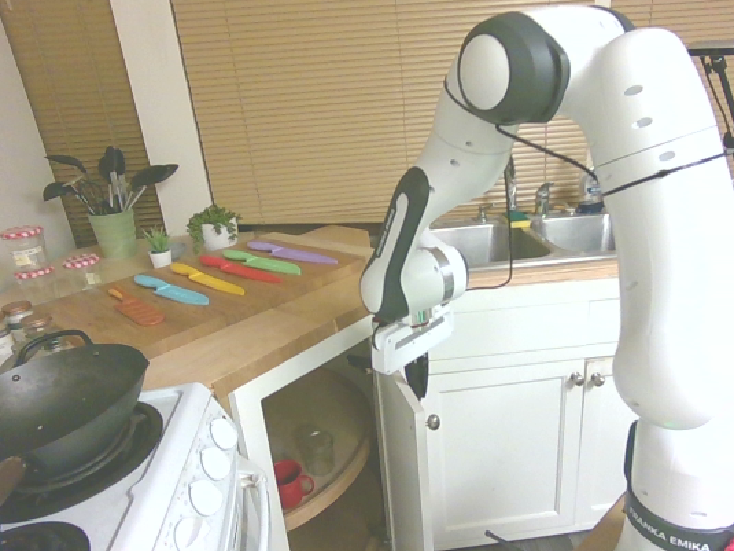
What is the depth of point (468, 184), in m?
0.712
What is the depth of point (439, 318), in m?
1.044
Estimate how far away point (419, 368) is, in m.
1.032
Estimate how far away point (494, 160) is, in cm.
69.5
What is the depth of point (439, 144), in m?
0.699
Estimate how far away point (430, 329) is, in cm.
102.5
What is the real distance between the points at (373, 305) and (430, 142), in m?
0.257
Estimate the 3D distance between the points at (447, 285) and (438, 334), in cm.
20.9
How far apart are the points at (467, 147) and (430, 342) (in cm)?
44.5
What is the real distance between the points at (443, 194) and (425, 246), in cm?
17.6
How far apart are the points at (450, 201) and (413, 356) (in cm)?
36.8
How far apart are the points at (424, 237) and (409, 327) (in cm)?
17.5
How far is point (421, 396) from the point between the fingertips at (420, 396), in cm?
1.4
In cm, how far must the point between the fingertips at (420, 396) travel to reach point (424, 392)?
1.5
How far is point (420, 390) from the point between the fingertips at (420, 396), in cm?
2.4
